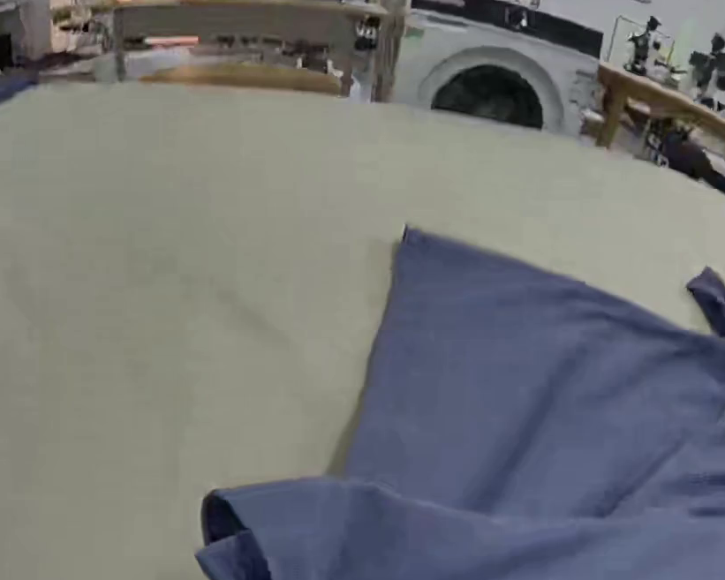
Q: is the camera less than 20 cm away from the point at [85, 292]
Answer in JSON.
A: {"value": false}
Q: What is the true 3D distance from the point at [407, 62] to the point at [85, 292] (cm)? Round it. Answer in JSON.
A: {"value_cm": 126}
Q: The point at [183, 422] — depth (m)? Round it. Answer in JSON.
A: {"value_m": 0.21}
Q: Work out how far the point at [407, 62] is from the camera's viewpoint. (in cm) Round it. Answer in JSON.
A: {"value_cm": 133}
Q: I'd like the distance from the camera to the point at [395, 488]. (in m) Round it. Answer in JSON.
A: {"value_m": 0.20}
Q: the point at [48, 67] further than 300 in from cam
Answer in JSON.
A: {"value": false}
